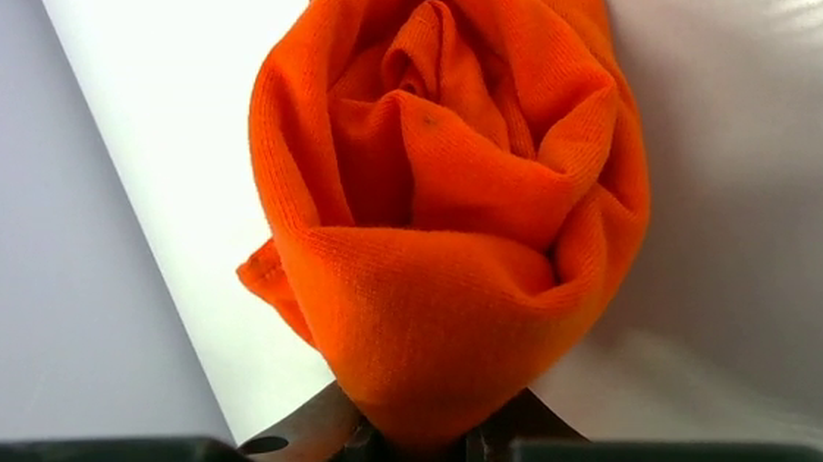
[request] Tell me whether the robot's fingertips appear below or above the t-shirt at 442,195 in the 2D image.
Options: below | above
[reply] below
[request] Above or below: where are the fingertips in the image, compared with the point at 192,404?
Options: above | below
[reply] above
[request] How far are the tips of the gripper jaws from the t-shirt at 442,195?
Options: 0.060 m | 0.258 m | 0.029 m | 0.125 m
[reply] 0.060 m
